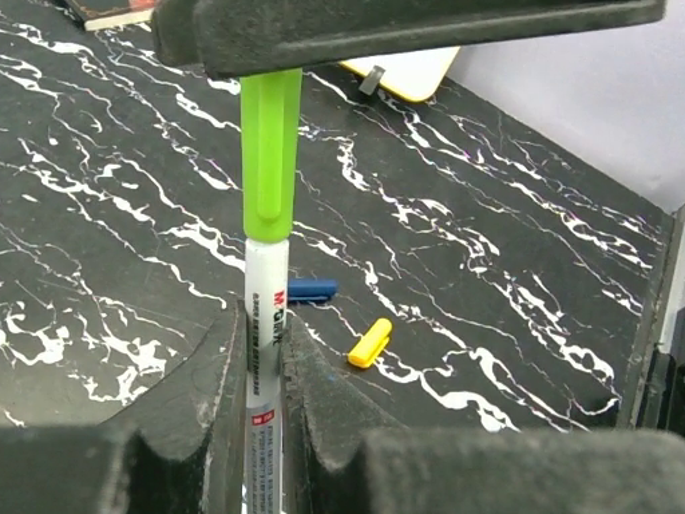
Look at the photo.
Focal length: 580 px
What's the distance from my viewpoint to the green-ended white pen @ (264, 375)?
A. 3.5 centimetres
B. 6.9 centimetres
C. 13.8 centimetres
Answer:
C.
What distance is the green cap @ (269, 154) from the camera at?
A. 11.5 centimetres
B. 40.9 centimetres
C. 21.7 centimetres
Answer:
A.
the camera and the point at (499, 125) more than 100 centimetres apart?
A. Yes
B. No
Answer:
B.
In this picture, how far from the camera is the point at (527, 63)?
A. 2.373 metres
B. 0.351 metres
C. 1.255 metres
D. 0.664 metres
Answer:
D.
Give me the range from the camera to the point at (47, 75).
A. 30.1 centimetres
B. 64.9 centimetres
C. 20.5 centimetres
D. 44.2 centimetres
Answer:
D.
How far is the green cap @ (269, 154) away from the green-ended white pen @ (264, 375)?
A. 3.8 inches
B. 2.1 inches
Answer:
B.
